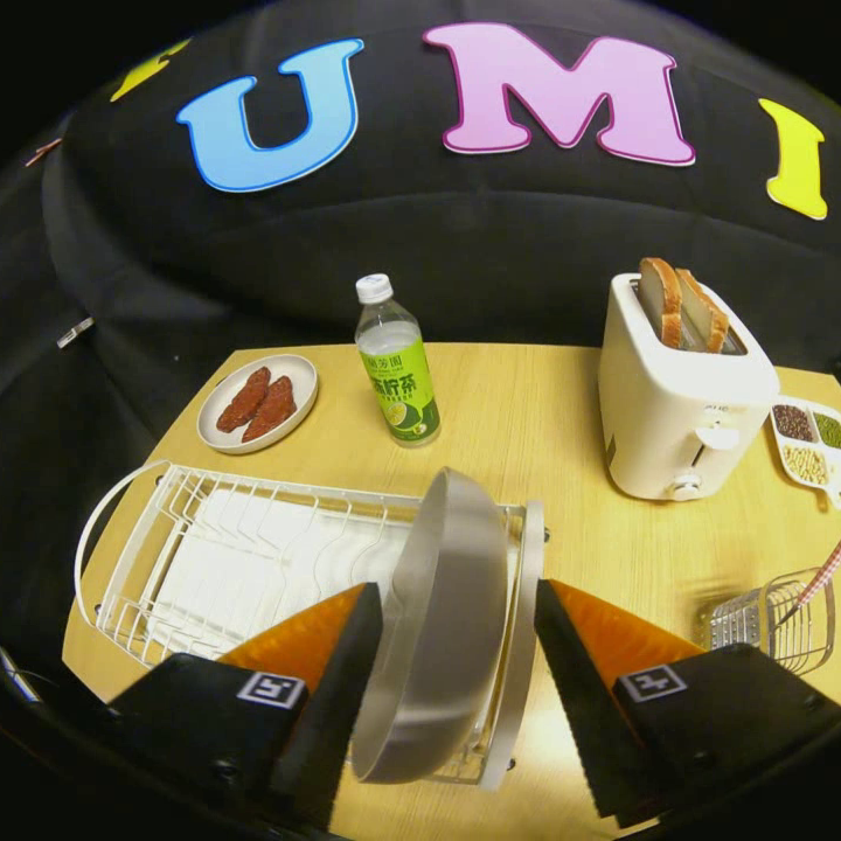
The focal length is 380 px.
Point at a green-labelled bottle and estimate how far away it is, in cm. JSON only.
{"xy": [397, 368], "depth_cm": 33.8}
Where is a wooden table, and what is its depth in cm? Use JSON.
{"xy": [546, 410], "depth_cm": 44.7}
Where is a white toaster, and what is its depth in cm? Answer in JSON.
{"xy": [683, 402], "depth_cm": 23.6}
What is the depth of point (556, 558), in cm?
31.9
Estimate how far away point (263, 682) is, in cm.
6.0
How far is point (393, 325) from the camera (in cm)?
32.1
